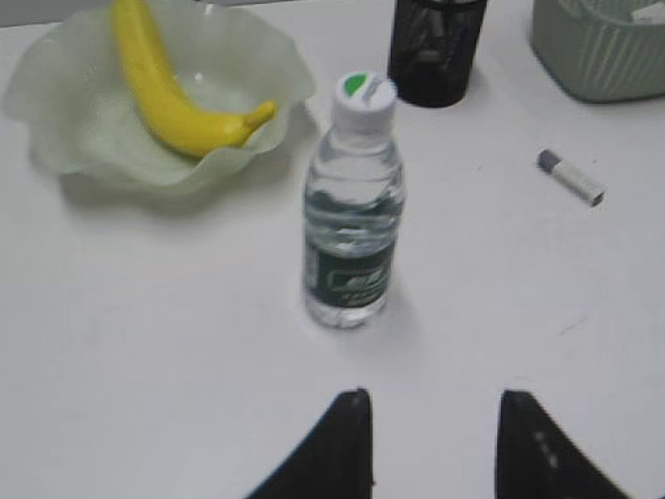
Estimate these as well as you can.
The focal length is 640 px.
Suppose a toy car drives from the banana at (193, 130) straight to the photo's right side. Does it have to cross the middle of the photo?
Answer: Yes
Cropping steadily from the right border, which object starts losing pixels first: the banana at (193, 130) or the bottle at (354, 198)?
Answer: The bottle
